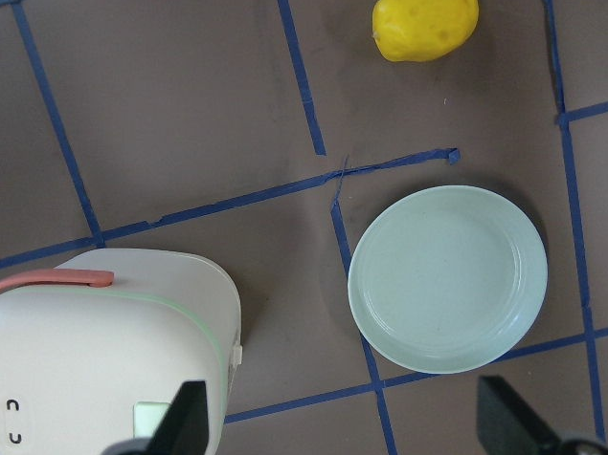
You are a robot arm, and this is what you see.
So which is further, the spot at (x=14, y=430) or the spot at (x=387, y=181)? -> spot at (x=387, y=181)
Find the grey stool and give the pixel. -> not in frame
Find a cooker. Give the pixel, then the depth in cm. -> (x=103, y=351), 29.2 centimetres
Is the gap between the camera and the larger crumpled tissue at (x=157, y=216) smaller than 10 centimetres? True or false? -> no larger crumpled tissue in view
